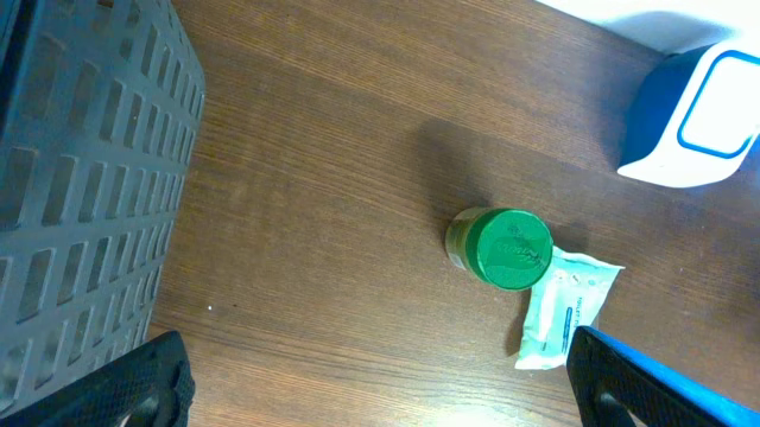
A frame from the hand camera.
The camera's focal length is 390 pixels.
After a 50 cm push forward along its pointing axis, is the end effector still shy of the packet? Reply YES or NO.
NO
Give me the in-plane correction for aiming the gripper at the gray basket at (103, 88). Use centimetres.
11.7 cm left and 4.9 cm up
Does the packet appear on the left or right relative to the tool tip?
right
Along the gripper's pointing direction, how far is the fingertip plane from the gray basket, in centimetres?
9.7 cm
